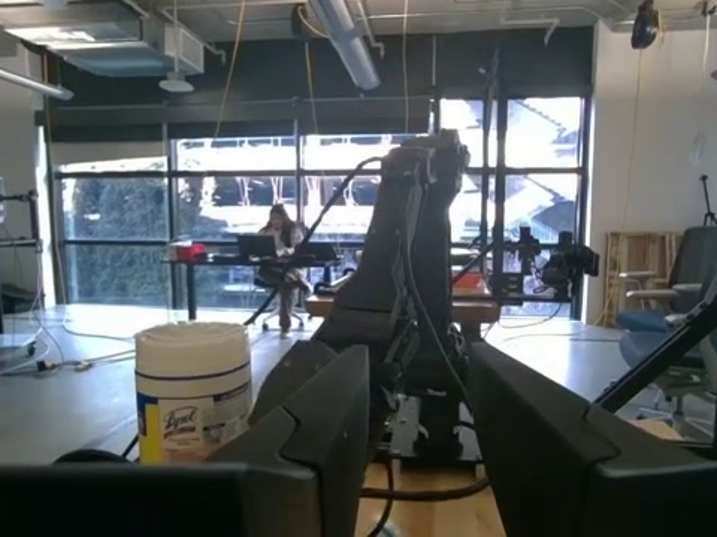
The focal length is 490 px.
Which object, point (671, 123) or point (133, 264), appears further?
point (133, 264)

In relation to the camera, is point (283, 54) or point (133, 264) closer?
point (283, 54)

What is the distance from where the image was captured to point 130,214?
16.785 ft

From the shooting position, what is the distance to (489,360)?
0.307ft

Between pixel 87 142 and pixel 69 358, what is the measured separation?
2.515 metres

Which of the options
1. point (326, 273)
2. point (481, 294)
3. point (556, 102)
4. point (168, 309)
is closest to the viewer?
point (481, 294)

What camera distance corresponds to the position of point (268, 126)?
4849 millimetres

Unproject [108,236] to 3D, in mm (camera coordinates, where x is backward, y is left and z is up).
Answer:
(-5161, 2615, 335)

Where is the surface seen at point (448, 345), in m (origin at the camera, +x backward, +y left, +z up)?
(-0.593, -0.112, -0.095)

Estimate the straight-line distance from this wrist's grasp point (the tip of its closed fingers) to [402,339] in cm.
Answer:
28.5

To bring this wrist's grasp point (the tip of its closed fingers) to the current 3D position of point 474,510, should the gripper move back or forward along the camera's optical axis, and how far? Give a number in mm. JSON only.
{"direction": "forward", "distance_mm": 416}

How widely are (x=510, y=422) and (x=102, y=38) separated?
502.8 cm

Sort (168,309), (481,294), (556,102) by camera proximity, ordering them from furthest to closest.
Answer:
(168,309) > (556,102) > (481,294)

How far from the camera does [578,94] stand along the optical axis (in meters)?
4.447

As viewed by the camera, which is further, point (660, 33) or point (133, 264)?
point (133, 264)

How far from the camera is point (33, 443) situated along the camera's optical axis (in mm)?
2525

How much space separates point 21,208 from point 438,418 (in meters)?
4.517

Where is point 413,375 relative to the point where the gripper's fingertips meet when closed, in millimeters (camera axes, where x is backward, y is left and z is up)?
(-503, -55, -116)

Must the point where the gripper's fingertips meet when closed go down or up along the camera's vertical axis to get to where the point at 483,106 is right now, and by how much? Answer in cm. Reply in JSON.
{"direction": "up", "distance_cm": 157.9}

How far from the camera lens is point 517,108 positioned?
15.031 ft

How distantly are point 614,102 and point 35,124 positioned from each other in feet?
18.825

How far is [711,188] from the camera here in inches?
161.23

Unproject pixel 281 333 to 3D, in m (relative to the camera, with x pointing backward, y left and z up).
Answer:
(-4.373, 0.684, -0.584)

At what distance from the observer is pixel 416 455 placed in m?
0.618

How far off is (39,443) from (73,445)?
188 mm

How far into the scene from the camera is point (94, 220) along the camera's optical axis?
516.7 cm

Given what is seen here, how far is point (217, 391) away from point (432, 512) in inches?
10.77
